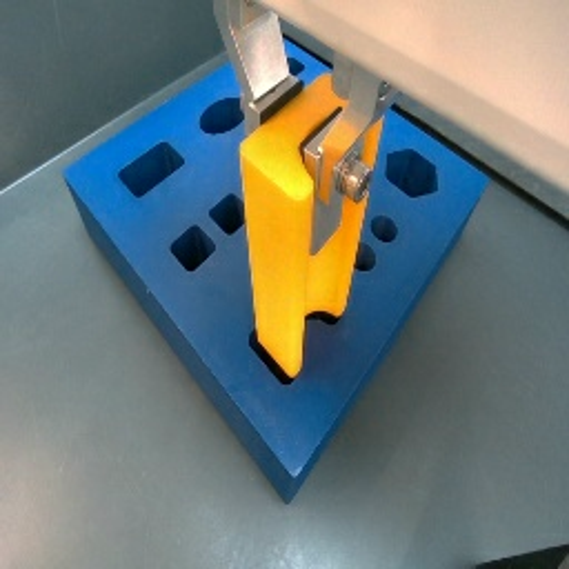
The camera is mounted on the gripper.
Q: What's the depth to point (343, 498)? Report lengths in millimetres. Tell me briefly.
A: Looks like 207 millimetres.
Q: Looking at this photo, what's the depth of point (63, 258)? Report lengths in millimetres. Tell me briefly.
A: Close to 276 millimetres.
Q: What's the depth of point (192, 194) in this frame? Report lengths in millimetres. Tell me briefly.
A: It's about 243 millimetres away.
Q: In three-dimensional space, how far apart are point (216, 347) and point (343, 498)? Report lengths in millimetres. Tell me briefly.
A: My estimate is 102 millimetres.
